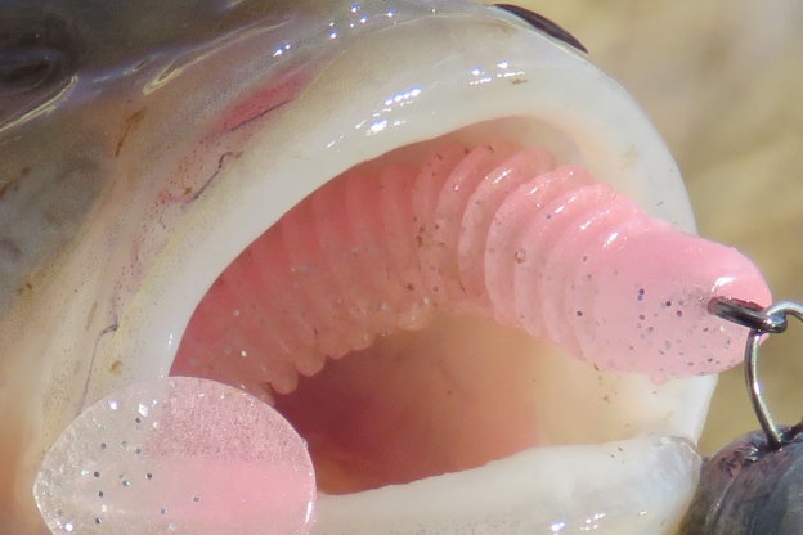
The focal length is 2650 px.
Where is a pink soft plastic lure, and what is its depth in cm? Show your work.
Pixel: (345, 293)
Edge pixels: (41, 511), (641, 208)
Size in the image = sqrt((641 - 41)**2 + (511 - 208)**2) = 672 px
Physical size ~ 2.6 cm
Depth = focal length * physical size / size in the image = 2650 * 2.6 / 672 = 10.3 cm
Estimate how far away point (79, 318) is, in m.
0.10
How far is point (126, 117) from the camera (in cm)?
10.6
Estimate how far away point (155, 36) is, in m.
0.11
